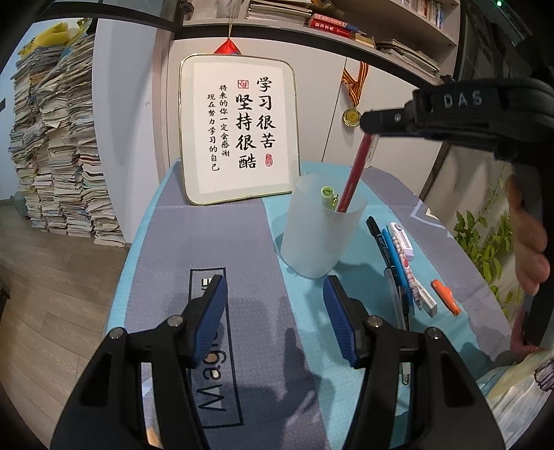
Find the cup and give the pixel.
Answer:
(324,228)

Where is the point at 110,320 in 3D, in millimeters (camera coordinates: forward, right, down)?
(144, -164, 93)

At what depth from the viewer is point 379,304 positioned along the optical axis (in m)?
0.216

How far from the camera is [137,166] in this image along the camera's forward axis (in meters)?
0.552

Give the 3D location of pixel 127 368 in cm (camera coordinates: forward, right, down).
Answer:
(4.8, -5.3, 5.0)

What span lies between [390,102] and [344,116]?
19.0 cm

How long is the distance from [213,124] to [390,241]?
319 millimetres

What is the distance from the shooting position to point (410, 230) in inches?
13.47

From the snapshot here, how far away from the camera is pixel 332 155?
2.260 ft

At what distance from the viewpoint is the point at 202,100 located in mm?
257

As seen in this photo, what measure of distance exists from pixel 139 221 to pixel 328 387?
0.812m

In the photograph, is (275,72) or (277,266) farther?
(275,72)

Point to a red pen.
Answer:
(353, 173)

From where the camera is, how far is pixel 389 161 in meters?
0.721

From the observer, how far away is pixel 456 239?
49.1 centimetres

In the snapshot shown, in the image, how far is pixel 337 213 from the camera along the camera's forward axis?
174 mm

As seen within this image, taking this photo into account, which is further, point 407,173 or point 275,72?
point 407,173

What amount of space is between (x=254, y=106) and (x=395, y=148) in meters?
0.631

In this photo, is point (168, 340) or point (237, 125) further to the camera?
point (237, 125)
